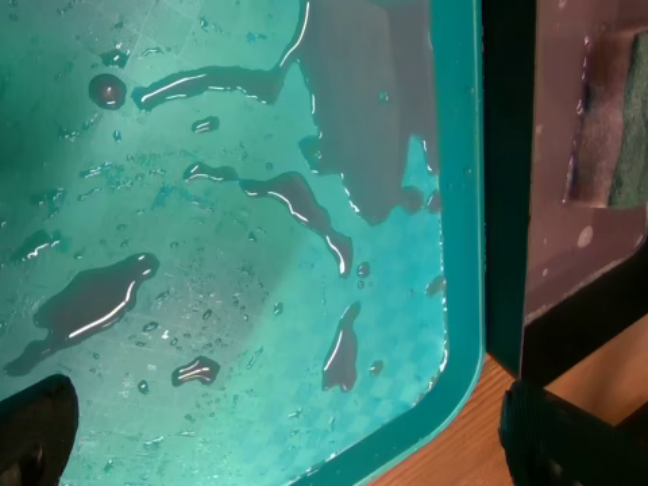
Input: Range to the spot at pixel (257,459)? I need it in mm.
Output: about 217 mm
Input: The spot at pixel (502,77) and the spot at pixel (265,173): distance? I need it in mm.
Output: about 102 mm
Input: Compare the depth of the spot at pixel (228,193) and the spot at pixel (278,392). Which is farther?
Output: the spot at pixel (278,392)
Input: If you measured from the camera, would the spot at pixel (292,285) or the spot at pixel (265,173) be closer?
Output: the spot at pixel (265,173)
Input: Quick one: depth of the spot at pixel (405,26)? I need it in mm.
Output: about 176 mm
Input: What's the as-the-crow-flies distance from the spot at pixel (257,459) to the spot at pixel (292,285)? I need it in mm.
Output: about 96 mm
